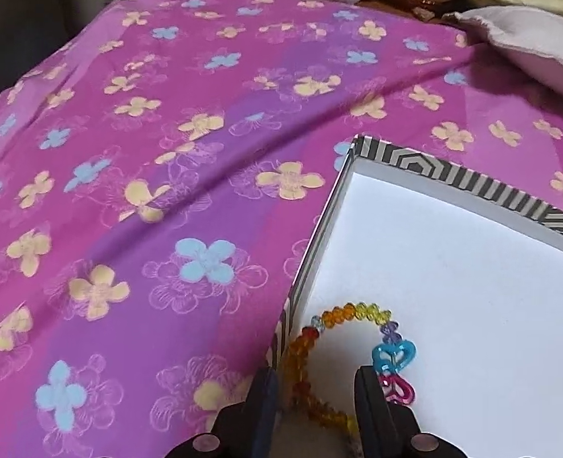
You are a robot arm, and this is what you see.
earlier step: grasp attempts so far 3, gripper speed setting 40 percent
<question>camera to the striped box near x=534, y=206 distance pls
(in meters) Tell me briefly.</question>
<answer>0.202 m.</answer>
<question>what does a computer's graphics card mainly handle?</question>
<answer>rendering images and video</answer>
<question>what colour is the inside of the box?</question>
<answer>the inside of the box is white.</answer>
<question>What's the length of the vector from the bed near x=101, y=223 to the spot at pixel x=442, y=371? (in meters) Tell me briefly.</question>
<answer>Estimated: 0.236 m.</answer>
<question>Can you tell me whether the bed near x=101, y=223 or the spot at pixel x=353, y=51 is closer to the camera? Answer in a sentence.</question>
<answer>The bed near x=101, y=223 is closer to the camera.</answer>
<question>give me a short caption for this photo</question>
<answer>a gripper reaches for a beaded bracelet in an open box on a floral sheet.</answer>
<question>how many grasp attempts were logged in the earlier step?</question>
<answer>3 grasp attempts were logged.</answer>
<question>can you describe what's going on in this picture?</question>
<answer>a dark two-fingered gripper is reaching toward a beaded bracelet at the edge of a shallow white tray or box with a patterned rim. the box sits on a pink and purple floral sheet, and there's part of a pillow or cushion in the top right corner.</answer>
